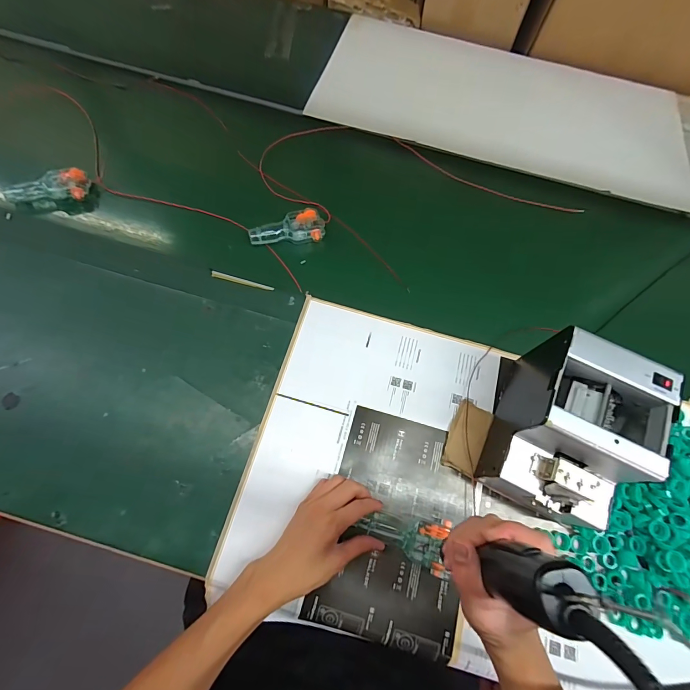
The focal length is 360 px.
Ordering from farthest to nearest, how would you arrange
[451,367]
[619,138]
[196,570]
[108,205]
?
[619,138] → [108,205] → [451,367] → [196,570]

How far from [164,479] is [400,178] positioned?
78.0 centimetres

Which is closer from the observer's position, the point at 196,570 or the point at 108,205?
the point at 196,570

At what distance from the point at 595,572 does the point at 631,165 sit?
0.766 m

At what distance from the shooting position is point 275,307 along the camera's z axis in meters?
0.558

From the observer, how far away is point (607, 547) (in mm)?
457

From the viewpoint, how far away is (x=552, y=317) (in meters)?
0.788

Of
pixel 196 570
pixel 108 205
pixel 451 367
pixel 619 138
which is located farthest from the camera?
pixel 619 138

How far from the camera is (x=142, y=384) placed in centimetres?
50.0

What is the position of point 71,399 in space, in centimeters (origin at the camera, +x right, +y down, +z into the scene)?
(-37.7, 7.5, 49.4)

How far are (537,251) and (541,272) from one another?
45mm

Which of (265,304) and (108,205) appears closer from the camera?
(265,304)

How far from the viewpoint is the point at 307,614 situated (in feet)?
1.398

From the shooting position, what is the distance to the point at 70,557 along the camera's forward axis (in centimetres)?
108.9

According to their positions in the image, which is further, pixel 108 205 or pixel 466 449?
pixel 108 205

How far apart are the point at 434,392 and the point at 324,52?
0.795 metres

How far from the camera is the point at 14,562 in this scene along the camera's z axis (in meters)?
0.992

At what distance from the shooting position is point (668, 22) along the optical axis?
85.0 cm

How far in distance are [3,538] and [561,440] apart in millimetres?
1348

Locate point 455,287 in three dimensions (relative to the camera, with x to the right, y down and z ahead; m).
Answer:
(0.270, -0.141, 0.876)

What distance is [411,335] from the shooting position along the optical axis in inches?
21.72

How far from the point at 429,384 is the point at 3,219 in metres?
0.739

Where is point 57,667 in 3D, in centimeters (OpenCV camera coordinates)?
(-84.9, 95.3, 105.9)
